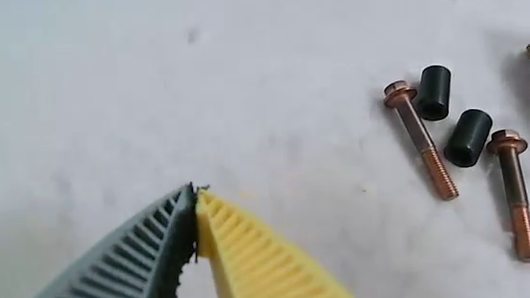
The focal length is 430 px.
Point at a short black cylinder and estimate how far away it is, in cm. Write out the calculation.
Position in the image: (465, 145)
Edge pixels: (455, 165), (482, 111)
Size in pixels = sqrt((482 - 455)^2 + (165 - 111)^2) = 60 px
Actual size: about 3.6 cm
Depth = focal length * actual size / size in pixels = 430 * 3.6 / 60 = 25.8 cm
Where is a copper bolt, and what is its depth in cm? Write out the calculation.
Position in the image: (399, 93)
Edge pixels: (392, 83), (457, 195)
Size in pixels = sqrt((457 - 392)^2 + (195 - 83)^2) = 129 px
Actual size: about 7.2 cm
Depth = focal length * actual size / size in pixels = 430 * 7.2 / 129 = 24.0 cm
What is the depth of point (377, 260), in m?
0.209
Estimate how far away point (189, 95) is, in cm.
26.1
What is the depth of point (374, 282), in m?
0.203
